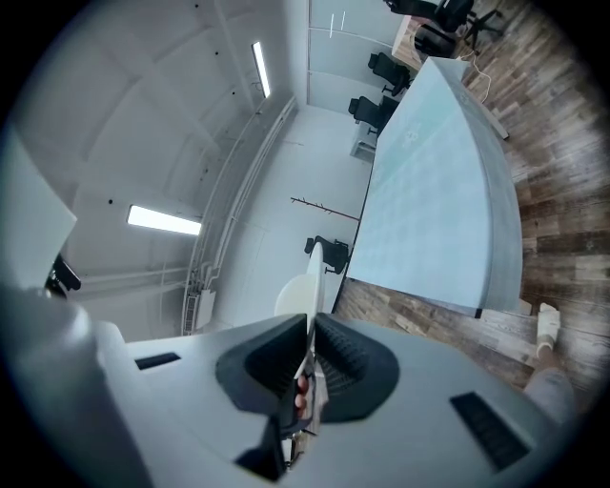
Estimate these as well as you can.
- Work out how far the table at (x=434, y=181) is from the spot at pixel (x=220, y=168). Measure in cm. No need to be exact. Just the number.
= 409
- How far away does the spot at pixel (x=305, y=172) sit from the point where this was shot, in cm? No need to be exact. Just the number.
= 341
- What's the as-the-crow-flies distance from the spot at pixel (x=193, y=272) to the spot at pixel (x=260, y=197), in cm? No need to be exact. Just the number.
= 221
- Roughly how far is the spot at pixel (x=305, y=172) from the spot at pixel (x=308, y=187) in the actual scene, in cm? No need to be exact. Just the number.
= 44
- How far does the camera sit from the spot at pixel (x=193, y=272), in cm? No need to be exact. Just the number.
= 219
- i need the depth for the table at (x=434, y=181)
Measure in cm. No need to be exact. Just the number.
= 34
